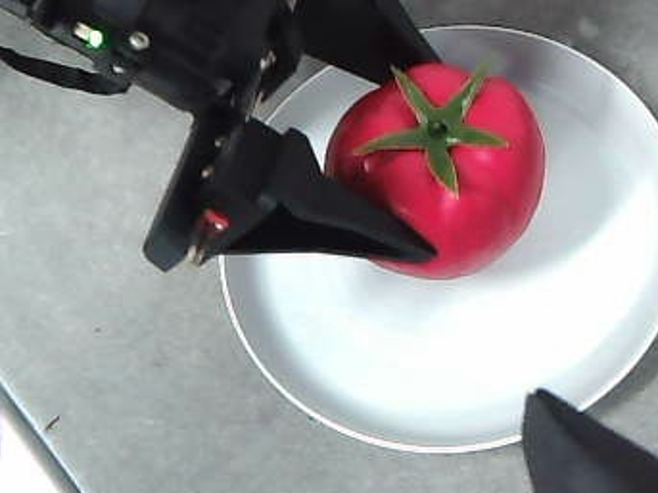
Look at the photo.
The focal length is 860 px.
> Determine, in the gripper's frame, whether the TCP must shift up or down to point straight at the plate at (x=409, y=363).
Down
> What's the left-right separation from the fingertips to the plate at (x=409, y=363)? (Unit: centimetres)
5.9 centimetres to the right
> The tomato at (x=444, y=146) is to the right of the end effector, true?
Yes
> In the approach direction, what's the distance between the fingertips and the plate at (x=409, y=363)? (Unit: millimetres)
About 198 millimetres
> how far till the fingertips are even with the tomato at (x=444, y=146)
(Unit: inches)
About 6.8 inches
